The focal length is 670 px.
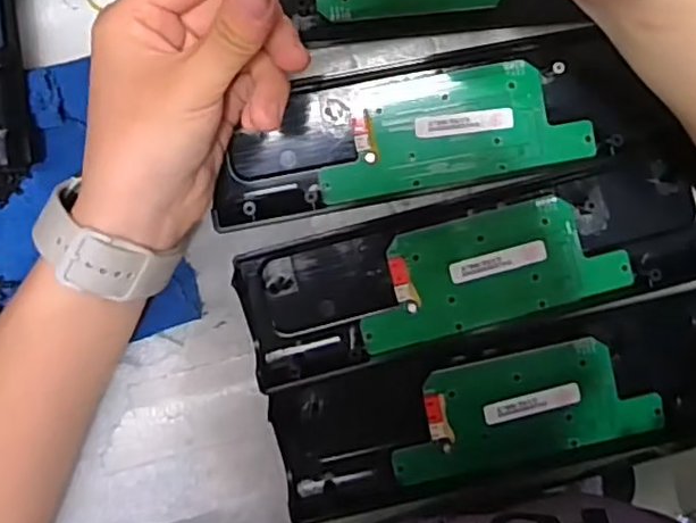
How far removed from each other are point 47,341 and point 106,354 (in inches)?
1.26

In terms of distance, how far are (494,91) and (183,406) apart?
22.4cm

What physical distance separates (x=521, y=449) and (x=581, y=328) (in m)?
0.068

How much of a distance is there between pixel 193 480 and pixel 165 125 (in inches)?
7.64

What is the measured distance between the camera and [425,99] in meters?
0.328

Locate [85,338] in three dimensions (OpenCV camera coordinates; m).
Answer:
(-0.107, 0.029, 0.287)

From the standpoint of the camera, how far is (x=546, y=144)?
32.7 centimetres

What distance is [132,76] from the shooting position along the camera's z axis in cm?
25.3

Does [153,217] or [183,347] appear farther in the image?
[183,347]

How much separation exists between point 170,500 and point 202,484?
0.063 feet

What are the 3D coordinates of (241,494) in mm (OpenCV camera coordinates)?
(-53, 114, 361)

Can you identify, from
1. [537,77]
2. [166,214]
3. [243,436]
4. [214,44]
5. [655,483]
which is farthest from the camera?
[655,483]

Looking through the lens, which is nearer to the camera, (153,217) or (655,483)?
(153,217)

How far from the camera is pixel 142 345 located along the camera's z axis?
0.354m

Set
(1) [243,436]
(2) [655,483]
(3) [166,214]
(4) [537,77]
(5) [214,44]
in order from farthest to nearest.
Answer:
(2) [655,483] → (1) [243,436] → (4) [537,77] → (3) [166,214] → (5) [214,44]

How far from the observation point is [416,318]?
0.343 m

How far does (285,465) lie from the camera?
35.7cm

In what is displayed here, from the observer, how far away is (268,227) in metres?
0.350

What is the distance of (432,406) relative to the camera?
34.3 centimetres

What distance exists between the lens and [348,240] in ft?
1.136

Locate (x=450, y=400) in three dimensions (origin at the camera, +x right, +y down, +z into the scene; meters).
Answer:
(0.051, 0.067, 0.346)

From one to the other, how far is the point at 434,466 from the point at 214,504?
11.3cm

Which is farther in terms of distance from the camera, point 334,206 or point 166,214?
point 334,206
